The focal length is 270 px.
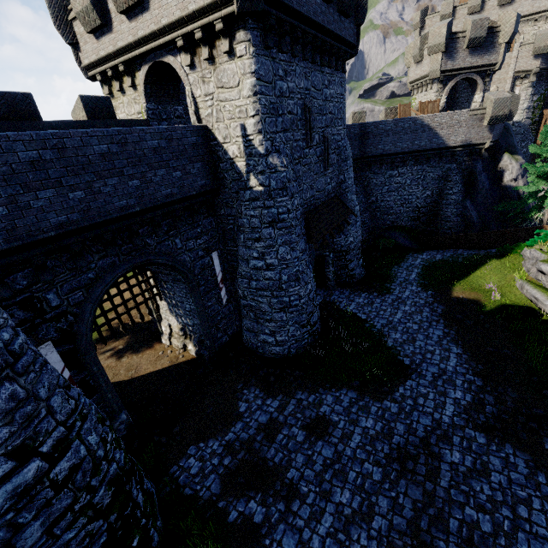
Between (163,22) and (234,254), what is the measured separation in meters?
9.56

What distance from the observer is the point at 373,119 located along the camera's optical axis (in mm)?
78938

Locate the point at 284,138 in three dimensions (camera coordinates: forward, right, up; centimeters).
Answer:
(1188, 46, 588)

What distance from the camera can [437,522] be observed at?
7.48 m

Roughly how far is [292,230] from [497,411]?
34.8 feet

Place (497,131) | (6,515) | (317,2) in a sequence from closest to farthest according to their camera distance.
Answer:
(6,515) → (317,2) → (497,131)

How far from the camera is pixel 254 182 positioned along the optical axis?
11.6m

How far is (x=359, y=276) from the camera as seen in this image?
20.7 m

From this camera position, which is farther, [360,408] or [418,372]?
[418,372]

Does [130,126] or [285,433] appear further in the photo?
[130,126]

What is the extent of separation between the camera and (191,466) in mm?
9828

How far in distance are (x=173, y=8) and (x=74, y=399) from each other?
12928 millimetres

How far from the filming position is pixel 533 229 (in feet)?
67.2

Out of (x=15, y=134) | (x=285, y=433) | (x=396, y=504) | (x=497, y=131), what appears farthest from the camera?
(x=497, y=131)

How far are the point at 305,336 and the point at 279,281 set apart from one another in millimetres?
3566

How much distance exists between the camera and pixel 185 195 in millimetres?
11234

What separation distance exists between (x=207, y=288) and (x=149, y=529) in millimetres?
8948

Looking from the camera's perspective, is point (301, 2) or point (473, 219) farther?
point (473, 219)

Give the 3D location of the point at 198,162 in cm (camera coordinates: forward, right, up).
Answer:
(1162, -321, 474)

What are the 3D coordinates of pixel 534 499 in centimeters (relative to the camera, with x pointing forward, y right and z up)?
(765, 728, -630)

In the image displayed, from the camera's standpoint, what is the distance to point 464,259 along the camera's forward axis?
20.6 metres

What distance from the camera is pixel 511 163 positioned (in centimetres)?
2328

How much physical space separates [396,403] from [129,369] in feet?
44.7
